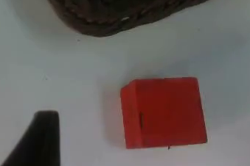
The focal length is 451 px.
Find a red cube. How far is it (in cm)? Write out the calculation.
Pixel: (164, 112)
Endpoints: (122, 117), (202, 107)
Size in pixels = √((202 − 122)² + (117 − 107)²) = 81 px
True size ≈ 6.4 cm
Distance = focal length × true size / size in pixels = 451 × 6.4 / 81 = 35.6 cm
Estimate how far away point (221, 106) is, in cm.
38.8
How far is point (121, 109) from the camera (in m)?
0.375
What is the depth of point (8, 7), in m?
0.391
